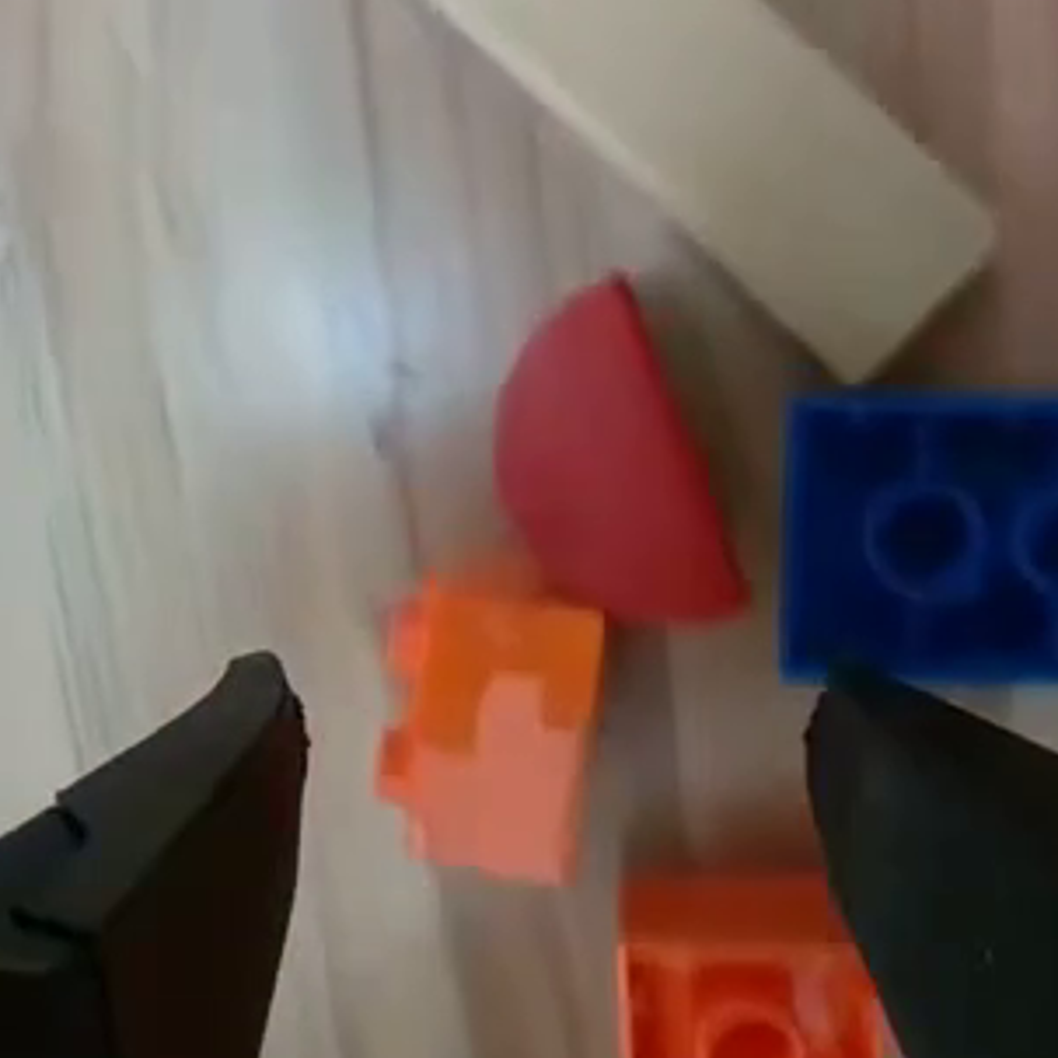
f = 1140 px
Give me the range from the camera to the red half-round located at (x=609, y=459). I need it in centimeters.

11.6 centimetres.

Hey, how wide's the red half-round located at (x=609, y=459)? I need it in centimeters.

2.2 centimetres.

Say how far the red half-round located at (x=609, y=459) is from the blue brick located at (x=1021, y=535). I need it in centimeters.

4.6 centimetres.

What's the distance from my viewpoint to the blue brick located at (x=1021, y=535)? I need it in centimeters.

12.1 centimetres.

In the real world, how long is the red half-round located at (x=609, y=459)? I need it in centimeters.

3.4 centimetres.

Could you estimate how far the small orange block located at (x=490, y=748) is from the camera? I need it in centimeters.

12.3 centimetres.

